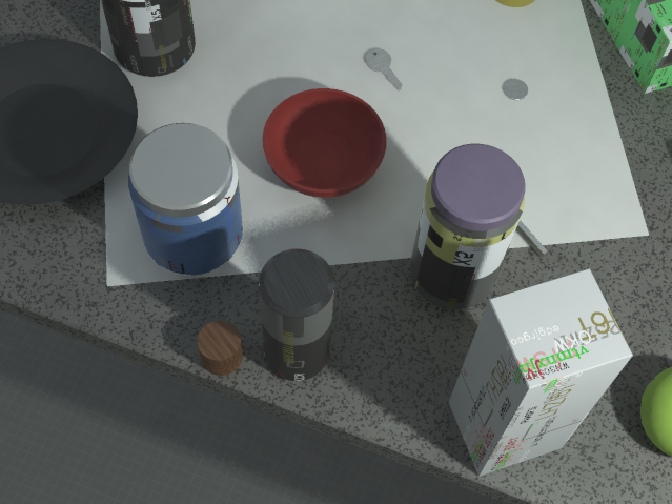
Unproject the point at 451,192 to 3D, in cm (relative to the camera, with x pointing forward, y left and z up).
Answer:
(75.0, -8.3, 4.3)

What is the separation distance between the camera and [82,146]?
0.928 m

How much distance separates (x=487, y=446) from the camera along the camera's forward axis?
76.0 centimetres

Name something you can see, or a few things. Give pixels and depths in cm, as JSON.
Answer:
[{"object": "key", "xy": [382, 65], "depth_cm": 98.0}, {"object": "jar", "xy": [466, 225], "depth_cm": 74.7}, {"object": "bowl", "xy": [324, 142], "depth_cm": 93.8}, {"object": "box", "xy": [535, 369], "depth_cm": 63.9}]

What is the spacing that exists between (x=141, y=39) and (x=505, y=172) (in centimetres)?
35.4

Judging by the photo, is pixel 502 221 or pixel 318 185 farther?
pixel 318 185

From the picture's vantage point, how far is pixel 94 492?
1491mm

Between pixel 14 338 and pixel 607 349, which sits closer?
pixel 607 349

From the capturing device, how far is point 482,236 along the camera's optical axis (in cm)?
75.5

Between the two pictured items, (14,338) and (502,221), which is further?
(14,338)

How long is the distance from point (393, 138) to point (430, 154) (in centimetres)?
3.6

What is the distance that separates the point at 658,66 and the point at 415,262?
30.1 cm

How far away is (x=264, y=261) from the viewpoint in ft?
2.908

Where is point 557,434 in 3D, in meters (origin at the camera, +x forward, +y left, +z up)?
(0.770, -0.163, -0.133)

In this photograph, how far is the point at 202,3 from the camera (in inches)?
39.80

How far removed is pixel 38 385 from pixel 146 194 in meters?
0.867

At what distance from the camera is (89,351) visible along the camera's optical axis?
5.209 ft

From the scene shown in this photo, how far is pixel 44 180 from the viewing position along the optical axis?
907mm
